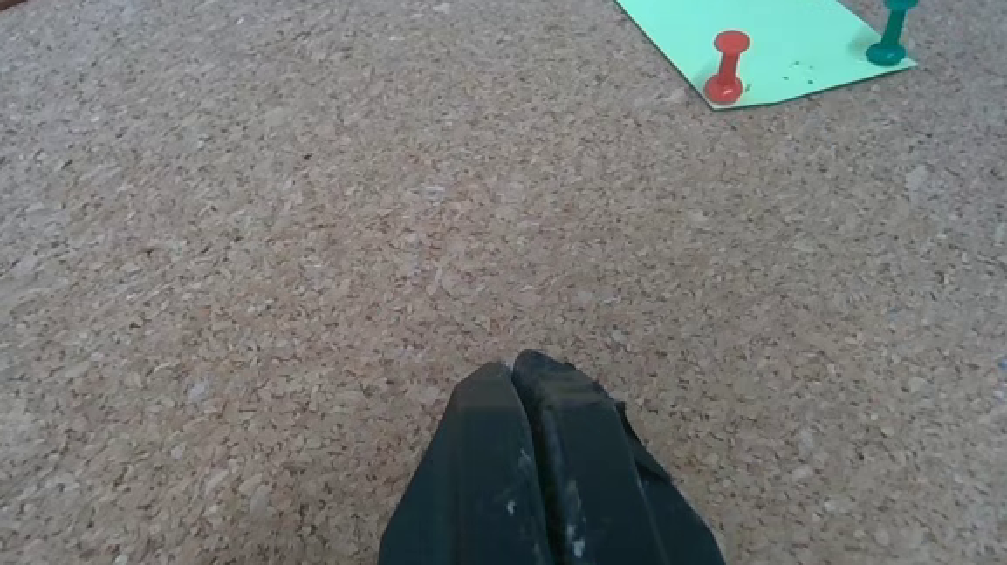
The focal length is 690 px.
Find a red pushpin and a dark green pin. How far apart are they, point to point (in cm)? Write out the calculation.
Red pushpin: pixel (728, 63), depth ≈ 14.1 cm
Dark green pin: pixel (894, 30), depth ≈ 15.2 cm
Gap in the image plane ≈ 4.4 cm
Depth gap = 15.2 - 14.1 = 1.1 cm
Straight-line distance = sqrt(gap in the image plane^2 + depth gap^2) = sqrt(4.4^2 + 1.1^2) = 4.5 cm
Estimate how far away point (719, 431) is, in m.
0.103
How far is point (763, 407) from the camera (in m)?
0.105
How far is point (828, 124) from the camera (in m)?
0.143
